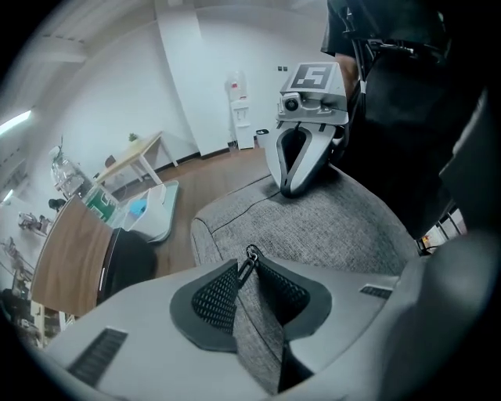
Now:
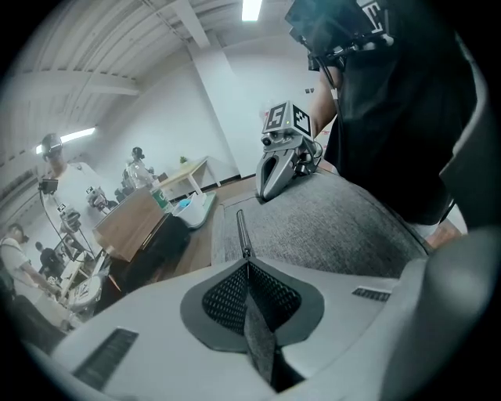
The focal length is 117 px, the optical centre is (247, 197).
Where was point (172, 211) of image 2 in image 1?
[123, 223]
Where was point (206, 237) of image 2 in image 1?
[178, 252]
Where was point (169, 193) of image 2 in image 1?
[118, 179]
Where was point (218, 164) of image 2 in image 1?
[174, 140]
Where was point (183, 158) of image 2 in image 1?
[133, 135]
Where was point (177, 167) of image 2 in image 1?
[125, 148]
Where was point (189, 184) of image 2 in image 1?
[140, 166]
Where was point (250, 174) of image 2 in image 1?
[213, 151]
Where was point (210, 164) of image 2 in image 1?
[165, 141]
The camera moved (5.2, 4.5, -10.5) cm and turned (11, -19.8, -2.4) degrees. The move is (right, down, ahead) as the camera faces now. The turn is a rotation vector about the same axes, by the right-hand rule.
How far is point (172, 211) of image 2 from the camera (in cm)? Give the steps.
In image 1: (123, 223)
Lens distortion: too large to triangulate
Depth ≈ 42.6 cm
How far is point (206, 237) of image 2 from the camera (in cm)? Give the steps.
In image 1: (178, 252)
Lens distortion: too large to triangulate
Depth ≈ 35.2 cm
